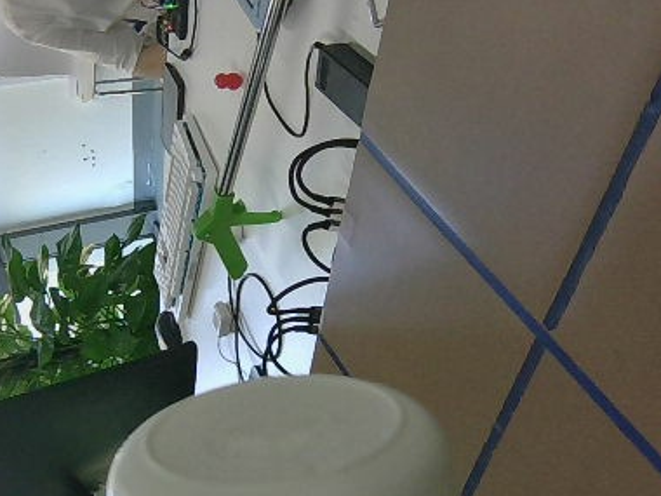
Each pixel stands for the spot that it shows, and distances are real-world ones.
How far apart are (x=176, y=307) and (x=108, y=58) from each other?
1.772ft

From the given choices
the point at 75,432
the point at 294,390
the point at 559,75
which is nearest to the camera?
the point at 294,390

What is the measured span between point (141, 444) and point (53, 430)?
0.91 metres

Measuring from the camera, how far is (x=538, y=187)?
50.9 centimetres

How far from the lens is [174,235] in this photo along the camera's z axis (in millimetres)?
1381

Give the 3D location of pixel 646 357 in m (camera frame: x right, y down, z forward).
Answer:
(0.172, 0.060, 0.462)

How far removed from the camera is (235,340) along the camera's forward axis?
1250 mm

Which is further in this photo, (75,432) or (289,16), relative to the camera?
(75,432)

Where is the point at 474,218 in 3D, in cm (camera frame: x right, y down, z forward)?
(9.8, -2.0, 57.0)

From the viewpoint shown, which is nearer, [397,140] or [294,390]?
[294,390]

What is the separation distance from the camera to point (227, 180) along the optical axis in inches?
37.47

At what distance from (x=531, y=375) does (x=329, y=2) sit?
443mm

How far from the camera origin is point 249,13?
3.027 ft

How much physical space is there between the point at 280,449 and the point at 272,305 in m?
0.78

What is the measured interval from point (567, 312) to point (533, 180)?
83 millimetres

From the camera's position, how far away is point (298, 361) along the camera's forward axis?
3.199 feet

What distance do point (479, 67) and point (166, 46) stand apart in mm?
863

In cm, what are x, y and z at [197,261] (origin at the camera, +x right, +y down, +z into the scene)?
(-22.7, 2.4, 136.7)

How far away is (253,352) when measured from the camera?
3.952ft

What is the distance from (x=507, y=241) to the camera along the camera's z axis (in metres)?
0.54

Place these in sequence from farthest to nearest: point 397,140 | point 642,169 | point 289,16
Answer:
point 289,16, point 397,140, point 642,169

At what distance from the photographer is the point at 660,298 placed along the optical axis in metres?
0.45

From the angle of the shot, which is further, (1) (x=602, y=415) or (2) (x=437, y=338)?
(2) (x=437, y=338)
